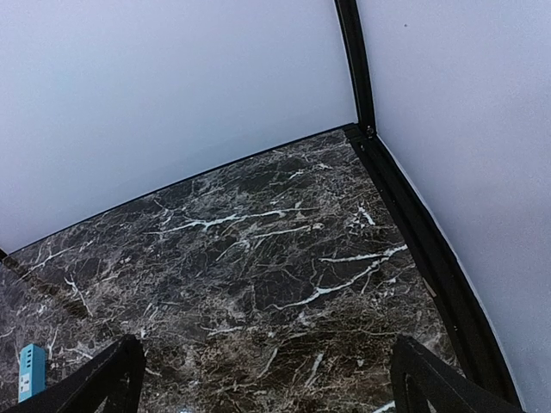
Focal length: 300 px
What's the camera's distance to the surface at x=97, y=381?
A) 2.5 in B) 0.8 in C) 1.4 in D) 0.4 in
A
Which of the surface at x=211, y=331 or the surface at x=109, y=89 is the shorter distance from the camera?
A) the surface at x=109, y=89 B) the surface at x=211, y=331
B
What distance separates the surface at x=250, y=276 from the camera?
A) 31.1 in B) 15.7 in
B
